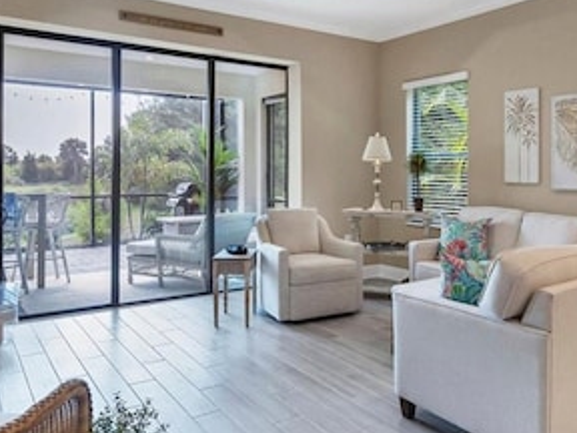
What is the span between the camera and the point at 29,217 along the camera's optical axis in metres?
5.28

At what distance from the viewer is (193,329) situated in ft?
15.5

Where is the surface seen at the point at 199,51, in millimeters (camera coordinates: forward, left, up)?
(5590, 859, 1692)

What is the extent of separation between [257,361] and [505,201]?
9.02 feet

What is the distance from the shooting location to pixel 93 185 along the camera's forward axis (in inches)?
215

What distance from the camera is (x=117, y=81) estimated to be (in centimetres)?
536

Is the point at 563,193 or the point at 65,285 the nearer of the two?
the point at 563,193

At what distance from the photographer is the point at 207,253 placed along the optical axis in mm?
6070

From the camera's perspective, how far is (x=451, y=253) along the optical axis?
277 cm

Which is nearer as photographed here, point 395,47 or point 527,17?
point 527,17

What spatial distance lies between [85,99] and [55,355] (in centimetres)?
233

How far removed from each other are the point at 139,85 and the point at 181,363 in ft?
9.34

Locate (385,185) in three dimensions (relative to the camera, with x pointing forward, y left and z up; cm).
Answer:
(650, -121, 39)

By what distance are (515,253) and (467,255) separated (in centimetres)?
46

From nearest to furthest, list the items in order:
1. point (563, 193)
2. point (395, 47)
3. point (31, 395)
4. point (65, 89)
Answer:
point (31, 395) → point (563, 193) → point (65, 89) → point (395, 47)

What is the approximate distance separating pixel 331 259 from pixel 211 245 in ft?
5.13

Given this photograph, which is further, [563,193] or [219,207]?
[219,207]

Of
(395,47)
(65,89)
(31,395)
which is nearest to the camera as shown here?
(31,395)

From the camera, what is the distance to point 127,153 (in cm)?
552

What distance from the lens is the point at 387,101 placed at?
6446 millimetres

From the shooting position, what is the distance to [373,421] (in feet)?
9.73

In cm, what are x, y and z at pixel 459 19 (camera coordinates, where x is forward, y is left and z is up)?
(531, -179, 206)

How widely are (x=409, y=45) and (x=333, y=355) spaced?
3762 mm
